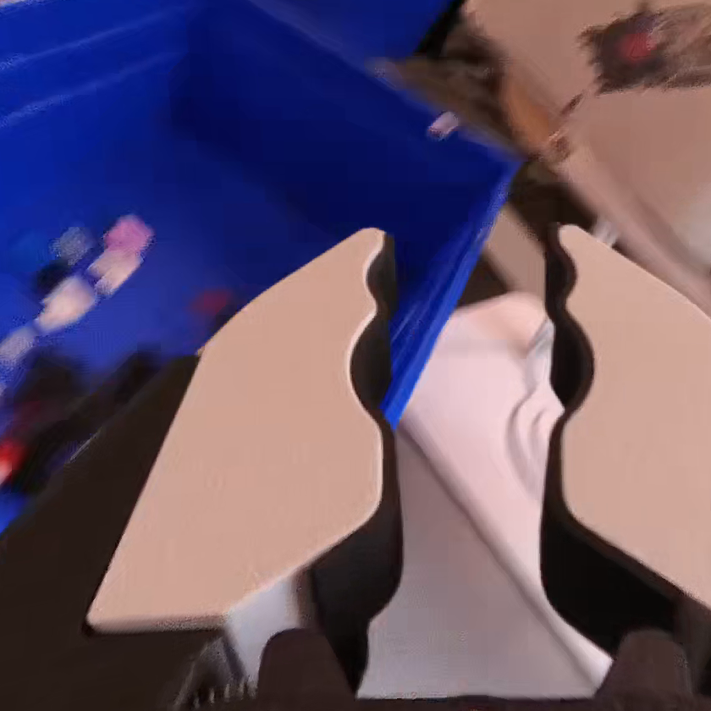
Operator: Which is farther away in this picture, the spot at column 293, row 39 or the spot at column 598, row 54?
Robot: Probably the spot at column 293, row 39.
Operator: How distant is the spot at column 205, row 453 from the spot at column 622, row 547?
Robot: Roughly 4.8 cm.
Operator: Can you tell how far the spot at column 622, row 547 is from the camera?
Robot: Close to 6.7 cm.
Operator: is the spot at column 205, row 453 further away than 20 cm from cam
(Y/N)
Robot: N
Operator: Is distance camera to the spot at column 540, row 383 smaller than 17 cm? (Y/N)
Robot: N
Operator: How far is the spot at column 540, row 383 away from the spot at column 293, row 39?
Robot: It's about 24.9 cm.
